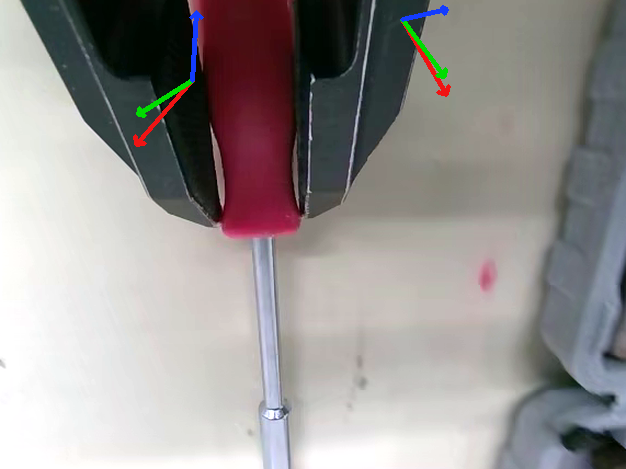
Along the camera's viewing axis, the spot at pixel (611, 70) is 10.0cm out.
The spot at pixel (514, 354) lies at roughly 13.4cm from the camera.
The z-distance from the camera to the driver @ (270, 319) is 11.4cm.
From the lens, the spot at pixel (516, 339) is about 13.2cm away.
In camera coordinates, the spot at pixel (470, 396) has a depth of 13.6cm.
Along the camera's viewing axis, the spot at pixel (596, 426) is 12.6cm out.
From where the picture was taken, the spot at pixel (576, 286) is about 11.3cm away.
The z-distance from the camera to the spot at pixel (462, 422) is 13.9cm.
